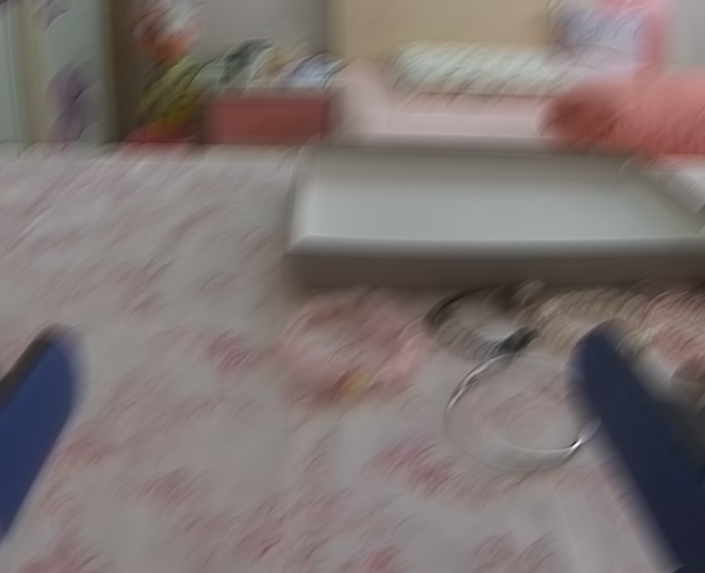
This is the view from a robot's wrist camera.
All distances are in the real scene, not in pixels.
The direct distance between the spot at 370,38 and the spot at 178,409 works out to 85.9 inches.
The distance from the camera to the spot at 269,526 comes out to 8.8 inches.
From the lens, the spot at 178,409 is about 10.9 inches away.
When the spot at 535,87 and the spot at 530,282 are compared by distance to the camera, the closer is the spot at 530,282.
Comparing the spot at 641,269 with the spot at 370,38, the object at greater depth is the spot at 370,38.
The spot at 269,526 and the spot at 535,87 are 77.1 inches apart.
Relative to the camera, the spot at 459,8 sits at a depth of 85.2 inches.
